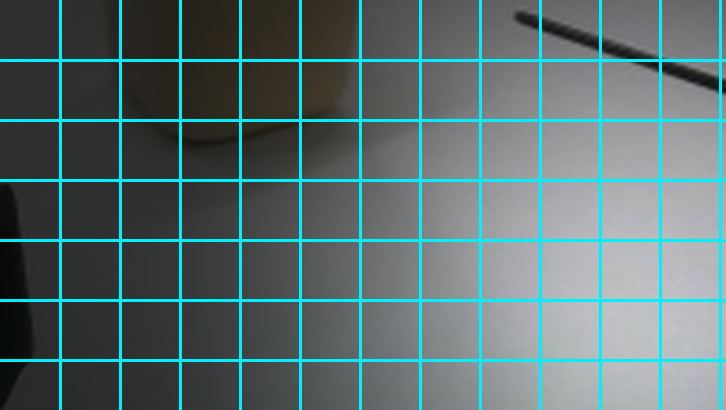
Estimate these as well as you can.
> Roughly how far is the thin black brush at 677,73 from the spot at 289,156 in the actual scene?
Somewhere around 210mm.
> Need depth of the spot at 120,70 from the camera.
I'd say 308mm.
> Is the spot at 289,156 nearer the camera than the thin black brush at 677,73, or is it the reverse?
The spot at 289,156 is closest.
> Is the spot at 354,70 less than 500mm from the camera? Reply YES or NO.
YES
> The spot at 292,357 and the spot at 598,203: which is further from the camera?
The spot at 598,203 is further away.
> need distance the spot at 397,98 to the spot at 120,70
About 119mm, straight-line.
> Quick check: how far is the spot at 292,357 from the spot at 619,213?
Close to 142mm.
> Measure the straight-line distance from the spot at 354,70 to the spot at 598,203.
It comes to 126mm.
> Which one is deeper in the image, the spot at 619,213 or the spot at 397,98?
The spot at 397,98 is more distant.
